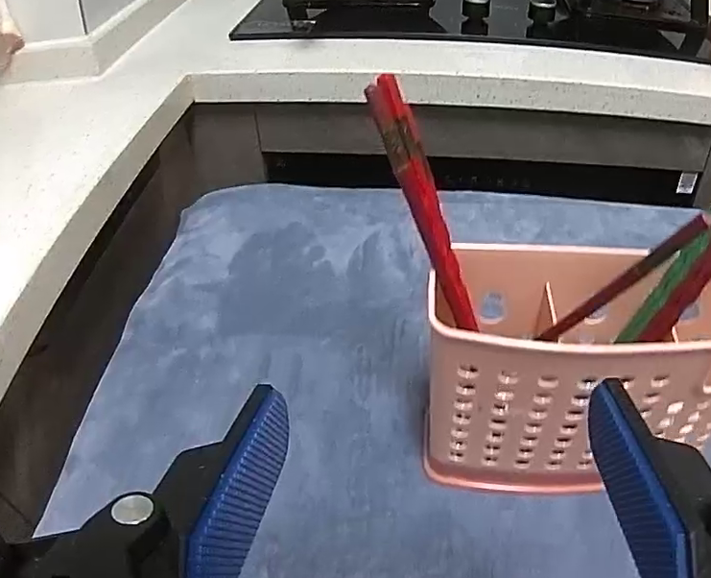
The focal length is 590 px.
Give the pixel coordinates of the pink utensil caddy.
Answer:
(587, 380)

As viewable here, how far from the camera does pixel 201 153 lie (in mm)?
760

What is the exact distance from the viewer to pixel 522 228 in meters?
0.518

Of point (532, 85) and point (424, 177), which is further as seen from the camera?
point (532, 85)

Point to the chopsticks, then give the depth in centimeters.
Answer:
(419,198), 26.4 centimeters

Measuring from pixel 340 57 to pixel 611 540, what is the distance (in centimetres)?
59.7

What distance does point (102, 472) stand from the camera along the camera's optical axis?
37.0 cm

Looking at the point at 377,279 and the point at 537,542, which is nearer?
the point at 537,542

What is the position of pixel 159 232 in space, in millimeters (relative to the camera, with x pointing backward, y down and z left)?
(-661, -61, 229)

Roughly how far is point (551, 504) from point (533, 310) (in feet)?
0.417

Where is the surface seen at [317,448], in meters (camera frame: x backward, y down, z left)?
(-0.379, 0.105, 0.027)

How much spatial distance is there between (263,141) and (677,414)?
603mm

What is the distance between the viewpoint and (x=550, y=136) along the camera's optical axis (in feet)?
2.226

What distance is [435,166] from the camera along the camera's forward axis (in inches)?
29.11

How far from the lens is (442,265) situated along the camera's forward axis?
0.280 metres

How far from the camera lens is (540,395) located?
0.276 meters

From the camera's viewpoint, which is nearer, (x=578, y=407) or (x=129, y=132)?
(x=578, y=407)

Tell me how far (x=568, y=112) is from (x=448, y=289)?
47.1cm

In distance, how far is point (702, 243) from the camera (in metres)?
0.259
